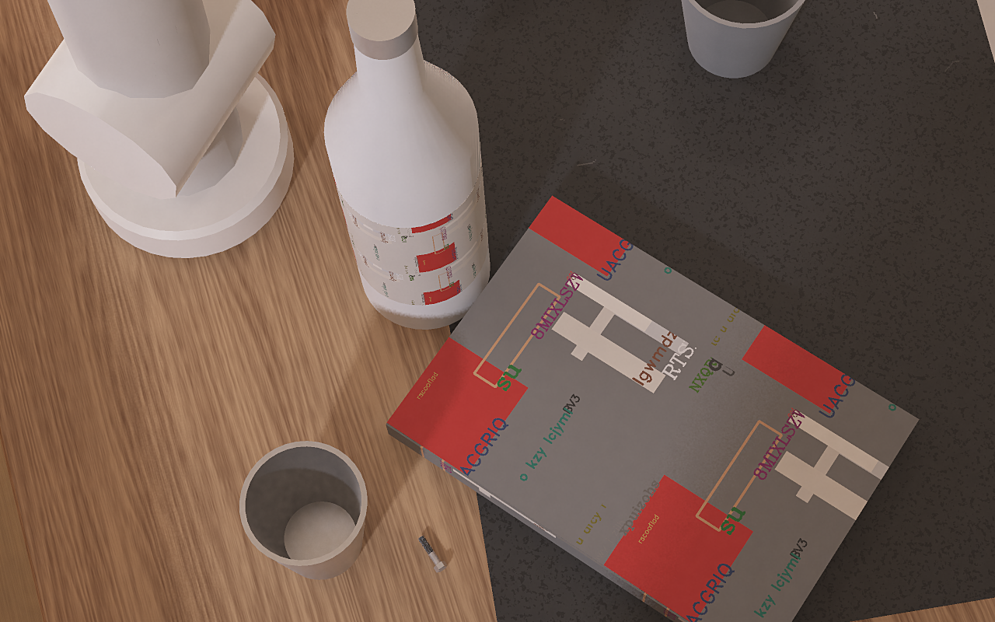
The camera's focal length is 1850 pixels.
**distance from the book @ x=651, y=427 to the cup @ x=305, y=508 in cm? Answer in JSON.**
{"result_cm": 19.7}

**distance from camera to the spot at x=661, y=90 in cm? Answer in JSON.**
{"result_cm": 111.8}

**What's the range from the camera to the book @ x=651, y=427 in cm? Answer in JSON.**
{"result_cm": 102.3}

**In three-dimensional space, how far apart are the bolt @ x=432, y=555 and the spot at x=647, y=559 in cm? Answer in JSON.**
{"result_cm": 11.8}

**How far into the scene is the bottle @ x=408, y=172, counting from the camera in cm? Answer in JSON.**
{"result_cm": 88.2}

